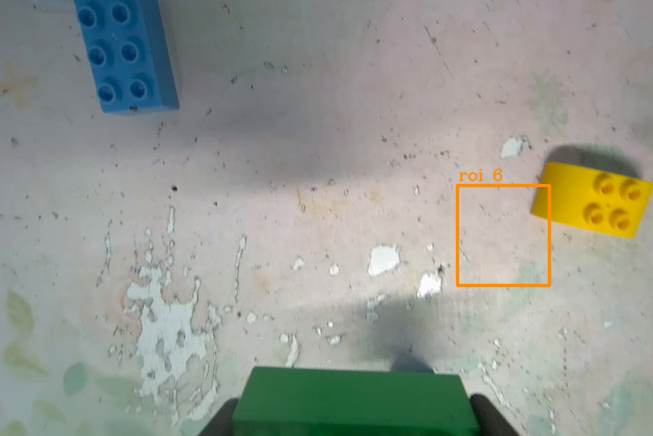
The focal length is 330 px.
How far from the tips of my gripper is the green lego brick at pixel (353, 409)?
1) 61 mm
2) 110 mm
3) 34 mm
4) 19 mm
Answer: 4) 19 mm
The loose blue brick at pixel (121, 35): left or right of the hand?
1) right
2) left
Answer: 2) left
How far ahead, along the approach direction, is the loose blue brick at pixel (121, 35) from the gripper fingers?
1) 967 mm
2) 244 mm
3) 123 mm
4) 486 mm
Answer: 3) 123 mm
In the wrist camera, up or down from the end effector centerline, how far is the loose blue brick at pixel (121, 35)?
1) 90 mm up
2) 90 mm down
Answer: 1) 90 mm up
